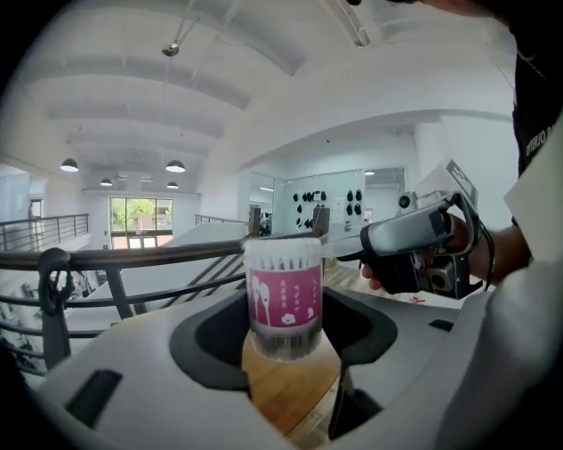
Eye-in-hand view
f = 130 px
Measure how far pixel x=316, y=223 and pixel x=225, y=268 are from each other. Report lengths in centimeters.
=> 162.3
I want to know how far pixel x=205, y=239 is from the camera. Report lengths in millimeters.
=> 1917
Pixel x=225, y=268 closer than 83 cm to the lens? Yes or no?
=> no
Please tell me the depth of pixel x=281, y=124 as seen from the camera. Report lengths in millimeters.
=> 1706
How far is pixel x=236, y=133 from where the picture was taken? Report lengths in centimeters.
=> 276.6
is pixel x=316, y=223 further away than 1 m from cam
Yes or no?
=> yes
